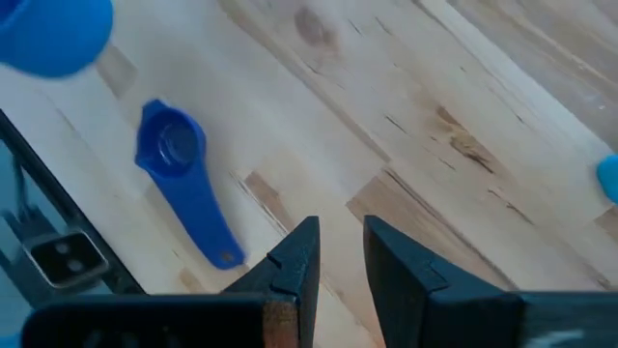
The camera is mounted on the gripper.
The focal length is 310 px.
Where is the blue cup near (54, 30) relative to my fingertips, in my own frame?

The blue cup near (54, 30) is 144mm left, 69mm up and 78mm forward.

